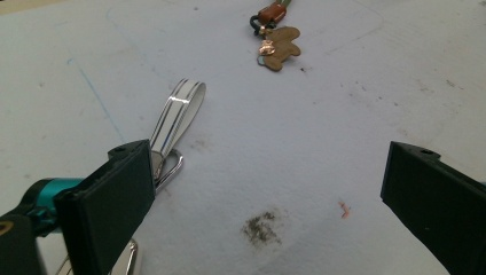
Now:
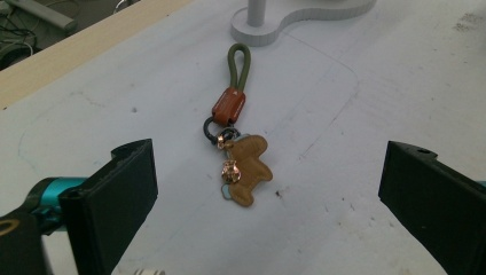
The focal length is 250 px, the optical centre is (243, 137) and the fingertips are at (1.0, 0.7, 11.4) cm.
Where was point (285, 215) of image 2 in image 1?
[306, 82]
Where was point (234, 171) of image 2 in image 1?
[270, 47]
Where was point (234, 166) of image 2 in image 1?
[270, 44]
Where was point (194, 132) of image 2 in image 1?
[241, 27]
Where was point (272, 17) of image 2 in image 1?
out of view
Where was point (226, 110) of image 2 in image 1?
[270, 12]
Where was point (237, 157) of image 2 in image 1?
[274, 39]
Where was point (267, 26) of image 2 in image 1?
out of view
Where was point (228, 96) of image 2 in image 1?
[273, 6]
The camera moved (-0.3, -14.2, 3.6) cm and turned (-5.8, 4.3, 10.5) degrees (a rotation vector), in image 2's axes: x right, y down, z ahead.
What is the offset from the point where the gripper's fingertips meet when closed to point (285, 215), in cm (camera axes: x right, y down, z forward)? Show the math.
Match in image 1: (306, 82)
Lens distortion: small
Without the rotation = (306, 82) rotated by (5.8, -4.3, -10.5) degrees = (275, 47)
Shift in y = 47 - 215 = -168 px
Pixels from centre = 47 - 137 = -90 px
Depth = (focal length * move down - pixels from centre * move ahead) / shift = (250 * (-14.2) - (-90) * 3.6) / (-168) = (-3550 - (-324)) / (-168) = -3226 / (-168) = 19.2 cm
Right of the camera = (x - centre x) * depth / focal length = (285 - 243) * 19.2 / 250 = 3.2 cm
Down from the camera = (y - centre y) * depth / focal length = (215 - 137) * 19.2 / 250 = 6.0 cm
Offset = (right, down, depth) - fingertips = (3.2, 6.0, 19.2) - (1.0, 0.7, 11.4) = (2.2, 5.3, 7.8) cm
Between the fingers? no
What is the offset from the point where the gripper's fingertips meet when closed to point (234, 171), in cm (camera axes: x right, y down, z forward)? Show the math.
Match in image 1: (270, 47)
Lens distortion: small
Without the rotation = (270, 47) rotated by (5.8, -4.3, -10.5) degrees = (232, 16)
Shift in y = 16 - 171 = -155 px
Pixels from centre = 16 - 137 = -121 px
Depth = (focal length * move down - pixels from centre * move ahead) / shift = (250 * (-14.2) - (-121) * 3.6) / (-155) = (-3550 - (-435.6)) / (-155) = -3114.4 / (-155) = 20.1 cm
Right of the camera = (x - centre x) * depth / focal length = (234 - 243) * 20.1 / 250 = -0.7 cm
Down from the camera = (y - centre y) * depth / focal length = (171 - 137) * 20.1 / 250 = 2.7 cm
Offset = (right, down, depth) - fingertips = (-0.7, 2.7, 20.1) - (1.0, 0.7, 11.4) = (-1.7, 2.0, 8.7) cm
Between the fingers? no
